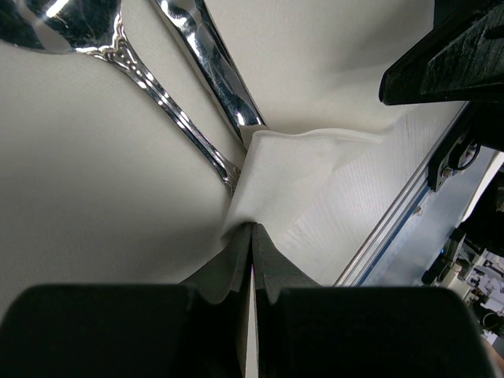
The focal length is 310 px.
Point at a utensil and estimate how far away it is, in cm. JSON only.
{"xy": [187, 19], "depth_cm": 8.3}
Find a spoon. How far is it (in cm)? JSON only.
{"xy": [53, 27], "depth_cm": 6.5}
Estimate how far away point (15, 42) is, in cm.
6.3
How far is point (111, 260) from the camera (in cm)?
10.3
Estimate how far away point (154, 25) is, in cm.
8.0
